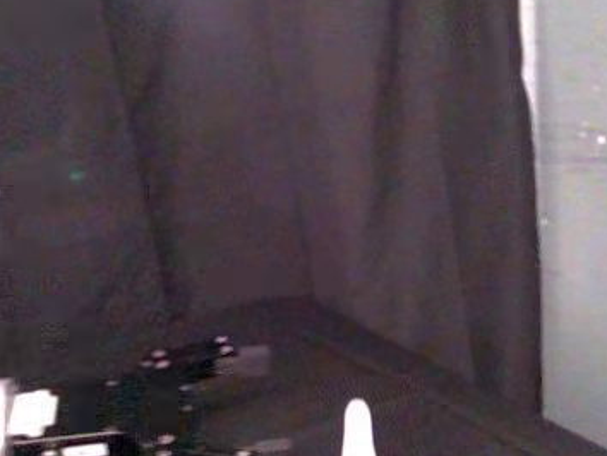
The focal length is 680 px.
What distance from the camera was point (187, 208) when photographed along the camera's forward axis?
0.845m

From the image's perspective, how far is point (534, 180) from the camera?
0.855 m

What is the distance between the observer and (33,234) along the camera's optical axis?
0.784m

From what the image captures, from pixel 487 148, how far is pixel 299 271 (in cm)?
29.4

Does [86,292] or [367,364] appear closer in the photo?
[367,364]

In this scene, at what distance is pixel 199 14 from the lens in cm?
78.9

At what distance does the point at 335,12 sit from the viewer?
82.1 centimetres

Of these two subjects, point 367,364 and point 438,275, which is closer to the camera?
point 367,364

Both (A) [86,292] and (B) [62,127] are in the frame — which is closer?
(B) [62,127]

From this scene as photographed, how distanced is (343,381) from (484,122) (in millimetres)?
394

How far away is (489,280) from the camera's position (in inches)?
35.27

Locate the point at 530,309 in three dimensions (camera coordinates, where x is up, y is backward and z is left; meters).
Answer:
(-0.108, -0.886, -0.301)

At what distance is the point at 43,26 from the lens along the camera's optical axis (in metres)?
0.731

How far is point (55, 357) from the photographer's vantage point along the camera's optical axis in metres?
0.803

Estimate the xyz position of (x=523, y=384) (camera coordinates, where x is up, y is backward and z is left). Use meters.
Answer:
(-0.215, -0.915, -0.302)

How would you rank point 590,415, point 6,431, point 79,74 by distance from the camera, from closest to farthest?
1. point 6,431
2. point 79,74
3. point 590,415

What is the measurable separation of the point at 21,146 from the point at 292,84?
32.2cm

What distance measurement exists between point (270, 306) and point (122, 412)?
19.84 inches

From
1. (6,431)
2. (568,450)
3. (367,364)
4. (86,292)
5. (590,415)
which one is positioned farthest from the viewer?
(590,415)

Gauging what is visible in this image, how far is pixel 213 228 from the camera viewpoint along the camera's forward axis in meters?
0.863

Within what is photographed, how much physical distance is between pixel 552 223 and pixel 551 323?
0.140 meters

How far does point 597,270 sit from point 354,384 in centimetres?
38.2

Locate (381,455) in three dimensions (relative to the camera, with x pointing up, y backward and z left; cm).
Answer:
(-17.8, -52.3, -6.1)
